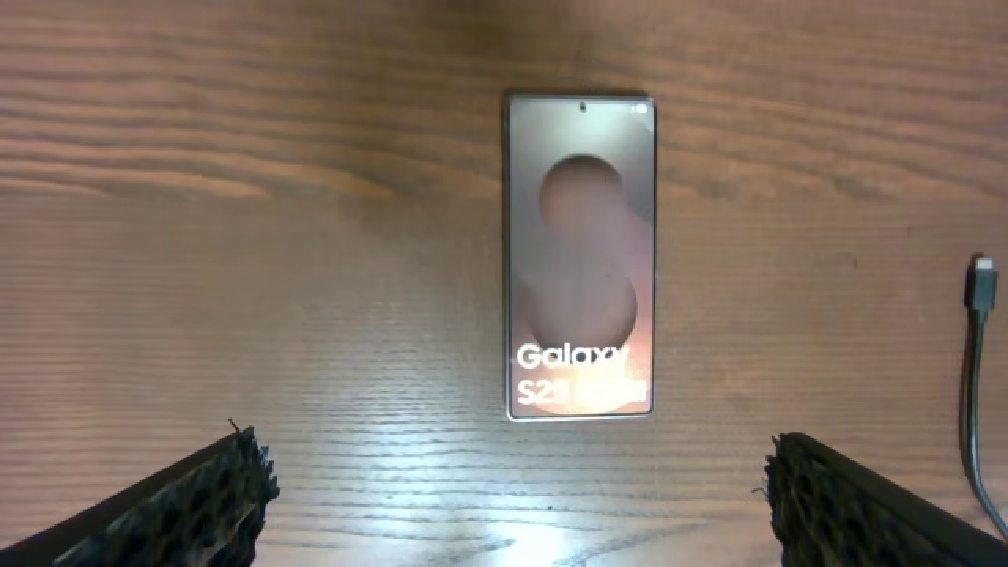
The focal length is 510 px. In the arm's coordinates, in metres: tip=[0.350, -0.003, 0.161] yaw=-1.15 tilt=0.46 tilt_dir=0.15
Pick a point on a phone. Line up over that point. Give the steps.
Phone: at (578, 147)
Spot straight below the gripper: (462, 345)
Offset right in the picture ≈ 0.057 m
Offset up in the picture ≈ 0.100 m
Picture right, in the arm's axes = (cos(yaw), sin(yaw)) = (cos(-1.15), sin(-1.15)) = (0.408, -0.913)
Picture up, in the arm's axes = (-sin(yaw), cos(yaw)) = (0.913, 0.408)
Move = offset right × picture right + offset up × picture up = 0.057 × (0.408, -0.913) + 0.100 × (0.913, 0.408) = (0.115, -0.011) m
Target = tip + move = (0.350, -0.003) + (0.115, -0.011) = (0.465, -0.014) m
Distance to move = √(0.115² + (-0.011)²) = 0.116 m
Lined up before moving (within 0.02 m)? 0.116 ≥ 0.02, so no
